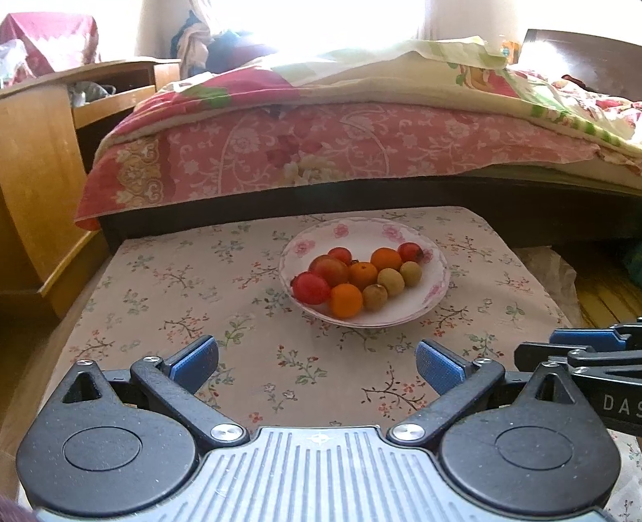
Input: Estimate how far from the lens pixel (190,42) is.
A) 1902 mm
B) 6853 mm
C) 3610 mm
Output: A
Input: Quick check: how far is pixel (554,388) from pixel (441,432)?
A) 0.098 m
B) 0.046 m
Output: B
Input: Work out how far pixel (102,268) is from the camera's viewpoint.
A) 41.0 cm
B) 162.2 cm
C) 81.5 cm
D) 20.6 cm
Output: C
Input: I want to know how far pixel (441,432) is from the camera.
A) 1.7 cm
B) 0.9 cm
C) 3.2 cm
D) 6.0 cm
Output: D
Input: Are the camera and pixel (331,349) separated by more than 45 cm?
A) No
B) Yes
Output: A
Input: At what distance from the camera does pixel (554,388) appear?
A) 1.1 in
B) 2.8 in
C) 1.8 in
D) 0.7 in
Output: B
